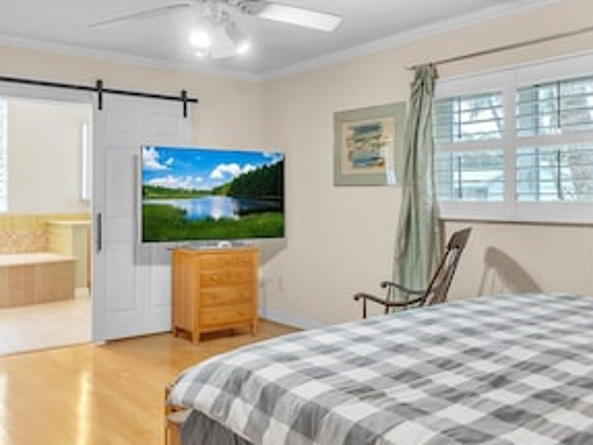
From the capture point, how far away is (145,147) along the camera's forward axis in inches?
191

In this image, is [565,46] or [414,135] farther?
[414,135]

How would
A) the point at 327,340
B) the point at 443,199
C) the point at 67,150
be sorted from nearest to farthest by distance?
the point at 327,340
the point at 443,199
the point at 67,150

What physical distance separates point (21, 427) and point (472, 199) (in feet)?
10.2

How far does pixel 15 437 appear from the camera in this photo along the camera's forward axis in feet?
10.2

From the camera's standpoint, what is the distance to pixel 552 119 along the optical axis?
3.71m

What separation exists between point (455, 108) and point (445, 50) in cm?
43

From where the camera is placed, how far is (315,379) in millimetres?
1622

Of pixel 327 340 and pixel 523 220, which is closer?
pixel 327 340

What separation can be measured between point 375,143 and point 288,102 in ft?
4.15

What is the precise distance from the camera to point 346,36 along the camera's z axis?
4.61m

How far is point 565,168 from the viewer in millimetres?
3660

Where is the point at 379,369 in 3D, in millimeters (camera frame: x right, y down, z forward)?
(233, 415, 1726)

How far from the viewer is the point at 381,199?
191 inches

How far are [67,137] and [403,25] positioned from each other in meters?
5.30

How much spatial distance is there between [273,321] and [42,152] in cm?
410

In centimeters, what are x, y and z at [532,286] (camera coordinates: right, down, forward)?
(148, 40, 383)

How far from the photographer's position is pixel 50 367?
4367mm

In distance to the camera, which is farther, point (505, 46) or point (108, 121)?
point (108, 121)

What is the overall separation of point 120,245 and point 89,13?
2032 millimetres

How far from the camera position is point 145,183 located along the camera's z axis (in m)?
4.90

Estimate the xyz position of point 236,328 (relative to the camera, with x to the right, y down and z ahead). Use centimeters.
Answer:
(-56, 96, 553)

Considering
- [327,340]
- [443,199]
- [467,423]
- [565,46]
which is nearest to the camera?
[467,423]
